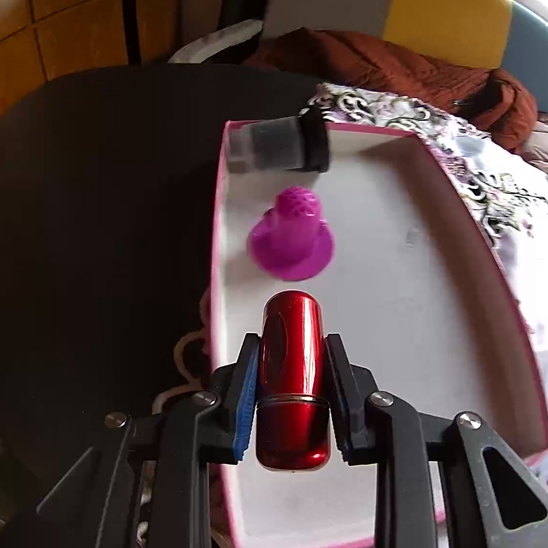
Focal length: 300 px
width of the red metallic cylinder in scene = 2 centimetres
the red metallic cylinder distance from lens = 8 centimetres
